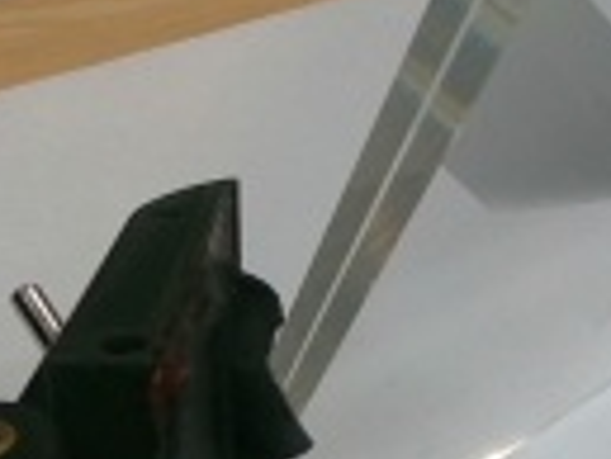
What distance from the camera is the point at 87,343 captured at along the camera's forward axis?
3.06 inches

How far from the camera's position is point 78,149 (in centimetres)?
27.9

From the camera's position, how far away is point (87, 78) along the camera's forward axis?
12.07 inches

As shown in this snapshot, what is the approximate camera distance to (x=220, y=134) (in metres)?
0.289

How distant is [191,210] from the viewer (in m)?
0.104

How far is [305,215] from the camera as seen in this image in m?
0.263

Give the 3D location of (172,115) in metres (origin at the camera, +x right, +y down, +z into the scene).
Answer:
(-0.037, -0.032, 0.294)

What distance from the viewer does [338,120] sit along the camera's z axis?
0.298 meters

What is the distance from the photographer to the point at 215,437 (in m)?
0.092

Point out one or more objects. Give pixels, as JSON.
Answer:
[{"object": "small metal pin", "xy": [40, 309]}]

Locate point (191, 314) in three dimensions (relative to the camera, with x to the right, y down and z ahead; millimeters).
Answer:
(-9, 7, 88)

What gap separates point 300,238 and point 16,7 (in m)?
0.179
